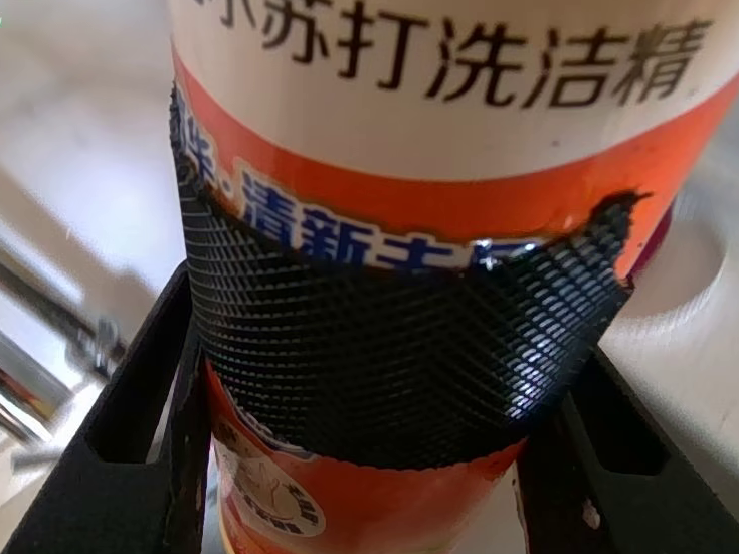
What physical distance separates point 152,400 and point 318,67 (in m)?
0.06

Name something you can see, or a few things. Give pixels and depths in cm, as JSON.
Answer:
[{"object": "detergent bottle", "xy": [431, 132], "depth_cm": 5.6}]

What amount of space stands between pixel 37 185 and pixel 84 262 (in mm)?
60

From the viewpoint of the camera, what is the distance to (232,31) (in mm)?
56

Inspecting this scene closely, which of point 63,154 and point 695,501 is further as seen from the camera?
point 63,154

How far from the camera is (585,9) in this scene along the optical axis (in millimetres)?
50

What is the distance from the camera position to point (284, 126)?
0.06 meters

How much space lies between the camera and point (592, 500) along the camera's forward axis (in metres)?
0.09

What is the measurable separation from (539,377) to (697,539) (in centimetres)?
2.6

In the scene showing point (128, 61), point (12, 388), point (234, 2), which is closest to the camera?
point (234, 2)

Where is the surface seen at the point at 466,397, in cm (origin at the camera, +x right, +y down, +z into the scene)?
(1.1, 1.4, 8.0)

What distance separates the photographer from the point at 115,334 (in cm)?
41.2

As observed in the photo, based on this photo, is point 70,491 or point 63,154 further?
point 63,154

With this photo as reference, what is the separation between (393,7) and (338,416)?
5.0 centimetres

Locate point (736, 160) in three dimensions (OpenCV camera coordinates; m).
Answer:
(0.212, -0.068, 0.410)

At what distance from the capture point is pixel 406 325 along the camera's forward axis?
0.231ft

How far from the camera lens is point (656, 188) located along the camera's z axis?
67mm

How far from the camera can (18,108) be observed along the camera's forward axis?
37.0 cm
